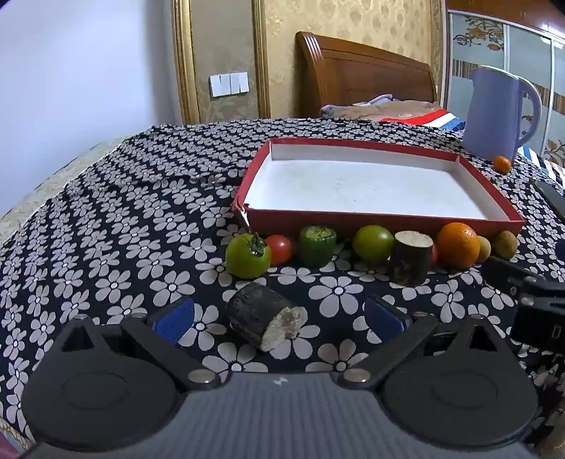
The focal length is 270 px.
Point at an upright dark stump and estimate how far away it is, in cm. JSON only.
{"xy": [411, 257], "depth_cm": 17.9}
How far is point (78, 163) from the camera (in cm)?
54.3
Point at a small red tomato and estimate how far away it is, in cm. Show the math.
Position in the image: (279, 249)
Edges: (276, 234), (283, 263)
Size in pixels = √((283 − 276)² + (263 − 234)²) = 30 px
Physical size ≈ 2.5 cm
Depth = focal length × physical size / size in pixels = 270 × 2.5 / 30 = 22.5 cm
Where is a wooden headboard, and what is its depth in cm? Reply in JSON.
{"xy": [360, 76], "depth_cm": 131.7}
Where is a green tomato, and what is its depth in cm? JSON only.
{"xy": [248, 257], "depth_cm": 18.6}
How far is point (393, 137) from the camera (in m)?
0.534
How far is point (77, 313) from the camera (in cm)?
16.5
